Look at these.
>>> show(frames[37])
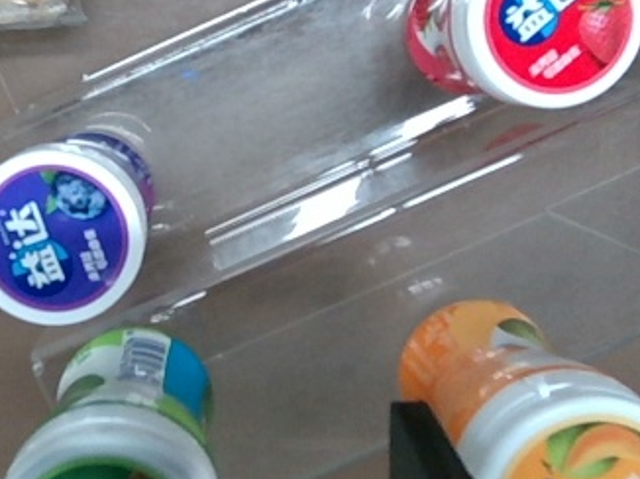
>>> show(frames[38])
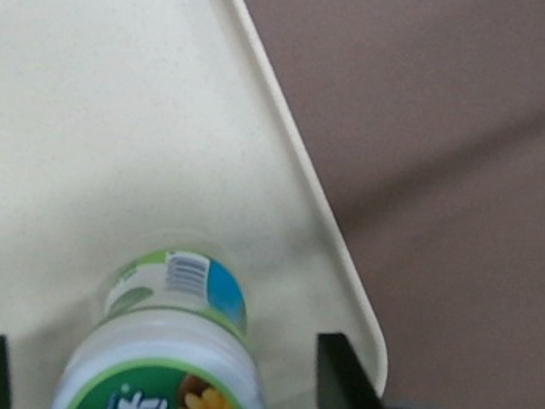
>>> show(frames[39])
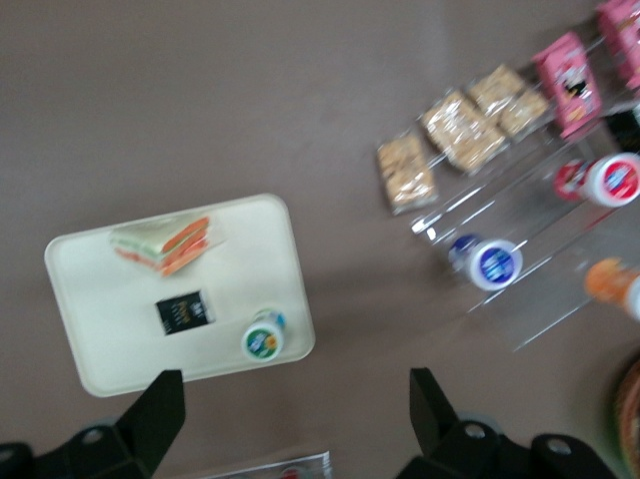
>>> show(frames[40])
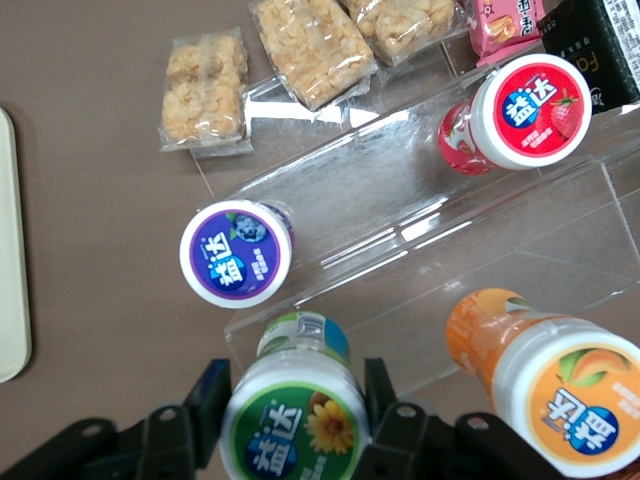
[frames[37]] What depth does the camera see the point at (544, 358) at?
213 millimetres
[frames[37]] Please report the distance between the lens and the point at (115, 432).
178 millimetres
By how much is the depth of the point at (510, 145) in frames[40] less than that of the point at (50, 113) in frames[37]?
184 millimetres
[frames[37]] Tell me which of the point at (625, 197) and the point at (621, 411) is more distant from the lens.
the point at (625, 197)
